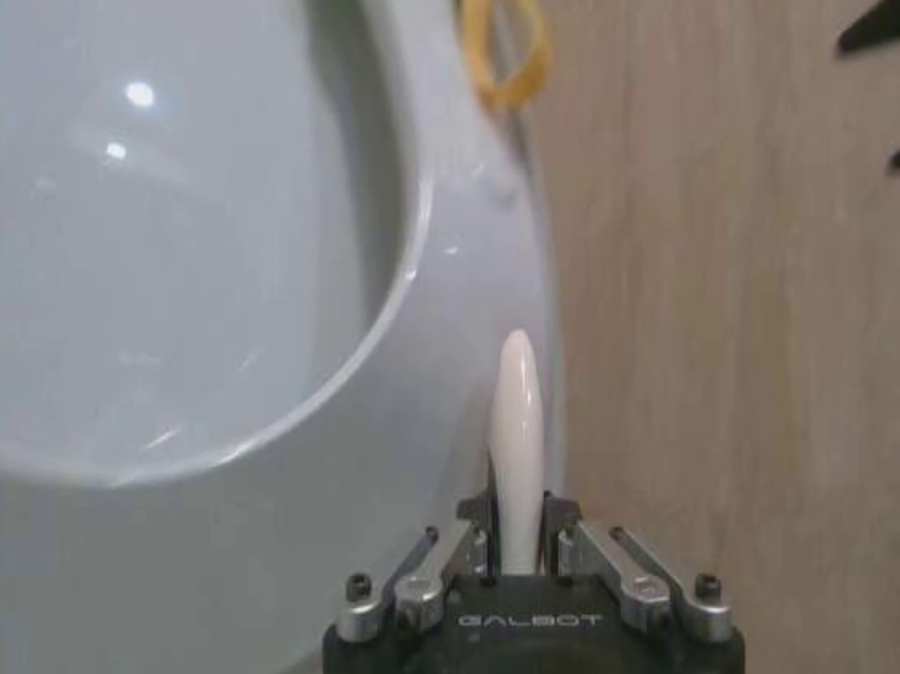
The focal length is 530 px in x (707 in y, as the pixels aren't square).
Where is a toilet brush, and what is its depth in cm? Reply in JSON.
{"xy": [515, 434], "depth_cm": 18.8}
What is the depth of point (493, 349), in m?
0.239
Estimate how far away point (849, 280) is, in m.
0.434
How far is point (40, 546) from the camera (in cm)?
13.2
